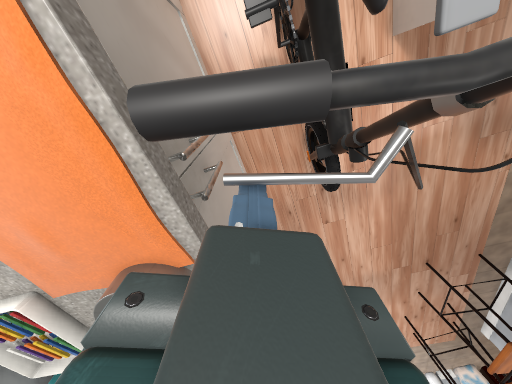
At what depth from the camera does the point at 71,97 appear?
164 millimetres

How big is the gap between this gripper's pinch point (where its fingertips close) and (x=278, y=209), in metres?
1.17

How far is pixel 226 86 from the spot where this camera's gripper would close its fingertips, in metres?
0.08

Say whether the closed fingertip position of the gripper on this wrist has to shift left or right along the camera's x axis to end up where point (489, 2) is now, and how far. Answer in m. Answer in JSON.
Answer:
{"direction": "right", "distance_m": 0.113}

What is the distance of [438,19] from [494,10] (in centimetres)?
2.4

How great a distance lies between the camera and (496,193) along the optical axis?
1275 millimetres

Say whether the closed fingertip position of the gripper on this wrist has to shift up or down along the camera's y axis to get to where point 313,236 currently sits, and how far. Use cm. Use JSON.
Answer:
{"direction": "down", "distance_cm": 1.9}

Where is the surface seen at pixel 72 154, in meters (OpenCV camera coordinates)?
(-0.183, -0.037, 0.190)

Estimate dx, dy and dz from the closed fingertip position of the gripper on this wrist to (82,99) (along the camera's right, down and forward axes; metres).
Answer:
(-0.152, -0.076, 0.002)

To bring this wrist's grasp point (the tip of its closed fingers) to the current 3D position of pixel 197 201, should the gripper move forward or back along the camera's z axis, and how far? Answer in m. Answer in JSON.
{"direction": "forward", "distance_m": 0.199}

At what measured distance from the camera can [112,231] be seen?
0.777ft

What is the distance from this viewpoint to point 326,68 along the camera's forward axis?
10.1 centimetres

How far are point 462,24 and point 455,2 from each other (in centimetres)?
1.1

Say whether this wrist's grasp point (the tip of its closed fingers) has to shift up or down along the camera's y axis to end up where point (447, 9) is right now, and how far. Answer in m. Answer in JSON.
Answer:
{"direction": "up", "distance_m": 0.080}

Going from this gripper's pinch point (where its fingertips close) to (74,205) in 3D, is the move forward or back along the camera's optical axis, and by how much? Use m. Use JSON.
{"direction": "forward", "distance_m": 0.050}

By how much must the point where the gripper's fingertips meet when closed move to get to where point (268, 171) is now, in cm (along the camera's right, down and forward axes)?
(8.1, -12.1, 101.4)

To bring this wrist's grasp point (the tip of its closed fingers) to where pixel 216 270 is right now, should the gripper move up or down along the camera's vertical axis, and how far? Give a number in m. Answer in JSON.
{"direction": "down", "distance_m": 0.022}

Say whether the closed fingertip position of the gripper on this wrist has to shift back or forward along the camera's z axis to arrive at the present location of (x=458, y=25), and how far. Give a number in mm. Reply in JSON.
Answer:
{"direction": "back", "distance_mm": 75}

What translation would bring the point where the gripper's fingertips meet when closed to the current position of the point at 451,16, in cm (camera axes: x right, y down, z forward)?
(9.7, -7.8, -7.7)
